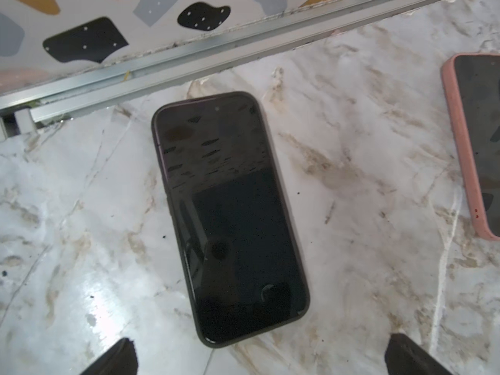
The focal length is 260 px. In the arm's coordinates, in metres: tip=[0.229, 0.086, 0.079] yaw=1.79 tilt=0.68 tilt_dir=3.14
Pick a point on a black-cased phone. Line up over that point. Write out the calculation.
Black-cased phone: pixel (229, 219)
Where the gripper would land: (237, 316)
Offset right in the picture: about -0.007 m
Offset up in the picture: about 0.058 m
Picture right, in the arm's axes = (cos(yaw), sin(yaw)) = (cos(1.79), sin(1.79)) = (-0.217, 0.976)
Picture up, in the arm's axes = (-sin(yaw), cos(yaw)) = (-0.976, -0.217)
Move = offset right * picture right + offset up * picture up = -0.007 * (-0.217, 0.976) + 0.058 * (-0.976, -0.217) = (-0.055, -0.019) m
New position = tip + move = (0.229, 0.086) + (-0.055, -0.019) = (0.174, 0.067) m
Length of the move = sqrt((-0.055)^2 + (-0.019)^2) = 0.058 m
Lined up before the move (within 0.02 m)? 0.058 >= 0.02, so no
